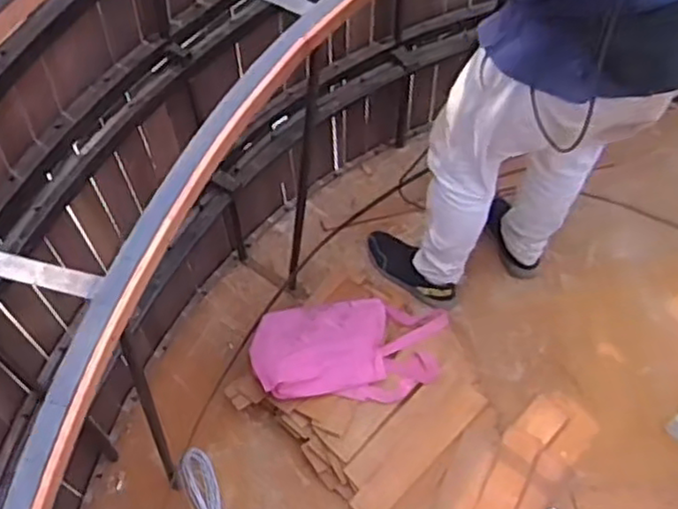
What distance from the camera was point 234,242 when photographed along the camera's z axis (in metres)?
1.711

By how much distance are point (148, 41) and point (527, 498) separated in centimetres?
124.9

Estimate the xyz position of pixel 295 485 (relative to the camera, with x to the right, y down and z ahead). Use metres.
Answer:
(-0.100, 0.505, 1.466)

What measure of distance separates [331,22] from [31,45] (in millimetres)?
474

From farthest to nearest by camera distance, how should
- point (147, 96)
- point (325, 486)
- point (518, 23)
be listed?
point (325, 486), point (147, 96), point (518, 23)

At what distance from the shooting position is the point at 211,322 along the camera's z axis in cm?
164.5

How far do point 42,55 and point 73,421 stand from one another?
68.7 centimetres

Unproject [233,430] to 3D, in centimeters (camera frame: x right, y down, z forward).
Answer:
(-24.0, 39.7, 149.8)

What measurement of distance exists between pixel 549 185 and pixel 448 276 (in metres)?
0.285

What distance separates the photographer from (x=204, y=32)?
1392 millimetres

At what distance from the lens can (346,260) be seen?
1731mm

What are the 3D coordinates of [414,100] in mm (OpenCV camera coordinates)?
(182, -406, 1961)

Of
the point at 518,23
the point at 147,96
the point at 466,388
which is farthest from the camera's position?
the point at 466,388

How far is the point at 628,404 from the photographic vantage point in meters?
1.737

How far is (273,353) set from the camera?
1.475 meters

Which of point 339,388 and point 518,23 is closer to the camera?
point 518,23

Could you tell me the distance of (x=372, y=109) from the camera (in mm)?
1889

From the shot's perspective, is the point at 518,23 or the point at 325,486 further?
the point at 325,486

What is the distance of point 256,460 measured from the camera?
1.479 m

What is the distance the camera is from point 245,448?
1.486 metres

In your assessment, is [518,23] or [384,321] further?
[384,321]

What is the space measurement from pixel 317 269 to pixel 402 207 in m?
0.313

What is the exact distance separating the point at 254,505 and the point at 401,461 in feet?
1.083
